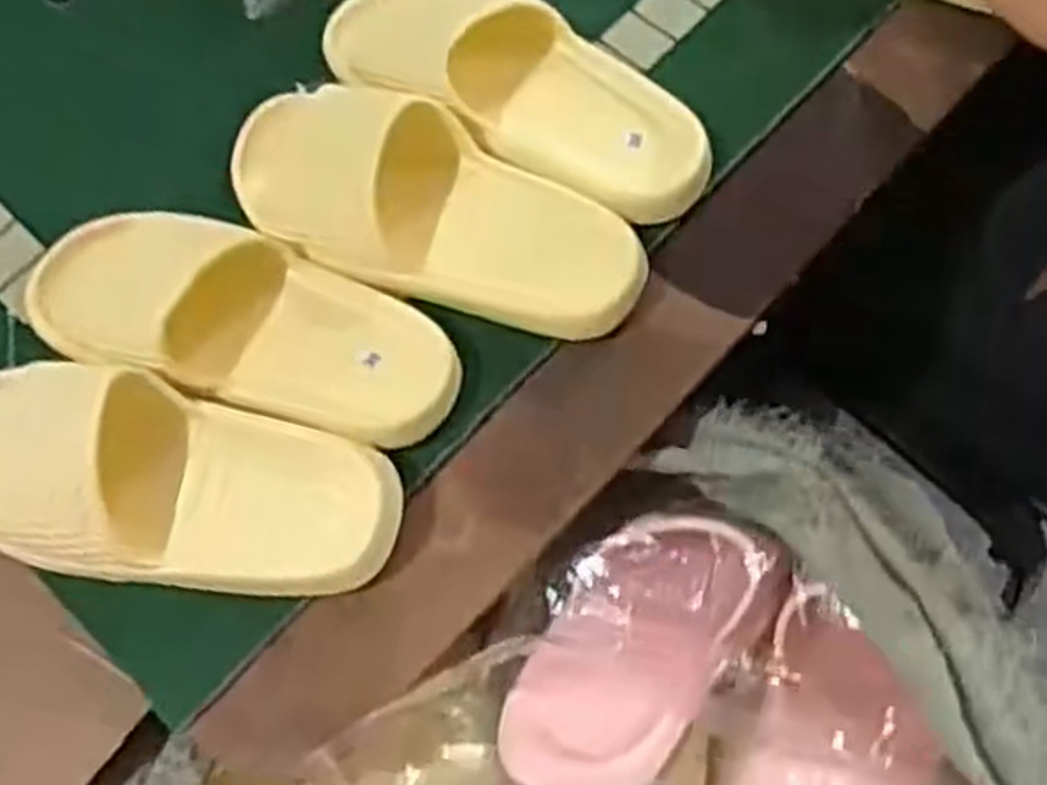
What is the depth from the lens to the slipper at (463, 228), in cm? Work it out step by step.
Edges: (238, 131), (639, 299)
Real size parallel to the image plane: about 24.1 cm
Apparent size = sqrt((639 - 238)^2 + (299 - 131)^2) = 435 px
Focal length: about 1130 px
Distance from the camera = focal length * real size / apparent size = 1130 * 24.1 / 435 = 62.6 cm
